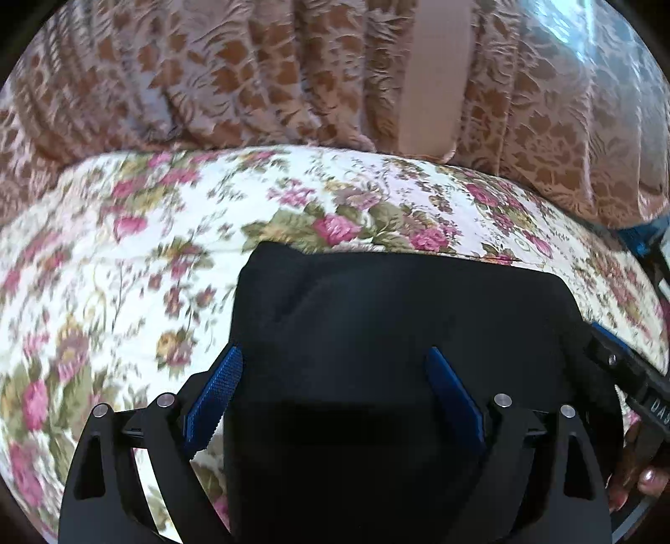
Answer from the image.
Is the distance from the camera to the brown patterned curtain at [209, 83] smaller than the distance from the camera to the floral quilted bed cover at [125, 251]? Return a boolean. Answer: False
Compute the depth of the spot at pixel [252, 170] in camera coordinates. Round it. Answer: Roughly 32 centimeters
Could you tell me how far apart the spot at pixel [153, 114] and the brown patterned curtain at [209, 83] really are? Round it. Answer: Roughly 12 centimeters
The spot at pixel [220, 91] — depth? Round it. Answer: Roughly 31 centimeters
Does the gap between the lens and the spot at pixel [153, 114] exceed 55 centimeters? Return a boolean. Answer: False
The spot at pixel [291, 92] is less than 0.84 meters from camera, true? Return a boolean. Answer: True
